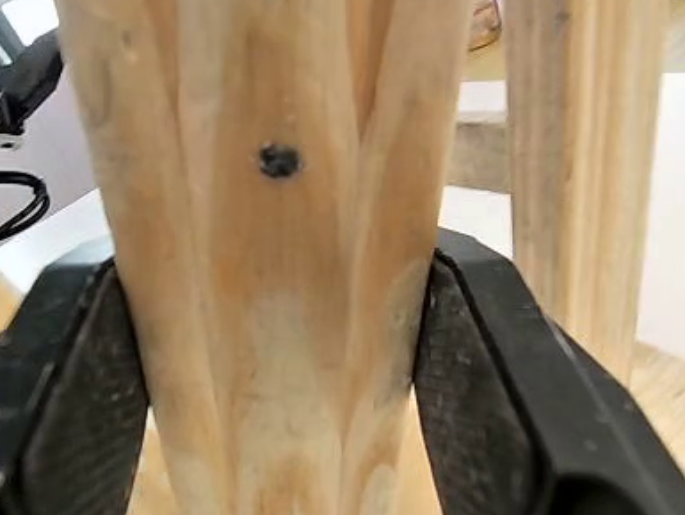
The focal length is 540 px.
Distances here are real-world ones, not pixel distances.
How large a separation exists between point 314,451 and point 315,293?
0.032 metres

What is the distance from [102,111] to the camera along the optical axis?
0.195 feet

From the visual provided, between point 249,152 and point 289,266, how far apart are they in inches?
0.63

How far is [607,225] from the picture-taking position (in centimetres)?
12.7

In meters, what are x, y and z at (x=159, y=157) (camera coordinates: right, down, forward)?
(-0.022, -0.012, 0.061)

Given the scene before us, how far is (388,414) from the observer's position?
0.301 ft

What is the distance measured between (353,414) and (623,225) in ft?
0.261

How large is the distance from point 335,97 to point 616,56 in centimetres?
7.1

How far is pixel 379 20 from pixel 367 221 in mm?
24

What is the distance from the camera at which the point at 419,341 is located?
0.286 feet

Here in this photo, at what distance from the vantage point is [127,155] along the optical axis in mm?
62

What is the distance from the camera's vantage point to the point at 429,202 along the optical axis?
0.072 meters

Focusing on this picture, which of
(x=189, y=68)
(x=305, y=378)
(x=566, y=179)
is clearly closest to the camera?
(x=189, y=68)

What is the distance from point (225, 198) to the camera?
0.064 meters

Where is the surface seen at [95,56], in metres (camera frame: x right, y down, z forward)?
(-0.028, -0.023, 0.057)

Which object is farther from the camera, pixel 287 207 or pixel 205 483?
pixel 205 483

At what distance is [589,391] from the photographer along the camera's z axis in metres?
0.062

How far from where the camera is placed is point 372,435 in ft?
0.305

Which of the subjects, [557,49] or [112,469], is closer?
[112,469]

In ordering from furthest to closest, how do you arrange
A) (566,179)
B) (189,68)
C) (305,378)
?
1. (566,179)
2. (305,378)
3. (189,68)

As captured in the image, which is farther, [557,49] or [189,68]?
[557,49]

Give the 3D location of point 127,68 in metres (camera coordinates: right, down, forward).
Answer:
(-0.024, -0.021, 0.057)

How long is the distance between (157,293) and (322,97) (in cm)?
3.4
